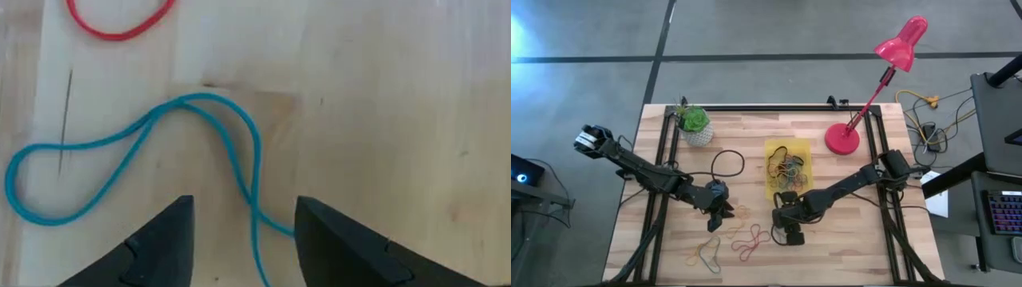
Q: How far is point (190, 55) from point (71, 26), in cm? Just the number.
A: 4.2
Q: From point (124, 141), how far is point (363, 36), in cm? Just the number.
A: 8.6
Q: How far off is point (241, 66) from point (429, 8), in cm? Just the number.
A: 6.4
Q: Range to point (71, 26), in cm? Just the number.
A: 11.8
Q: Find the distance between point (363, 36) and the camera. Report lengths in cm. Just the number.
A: 12.4
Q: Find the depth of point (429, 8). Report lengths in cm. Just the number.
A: 12.6
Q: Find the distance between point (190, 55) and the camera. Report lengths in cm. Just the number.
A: 12.0
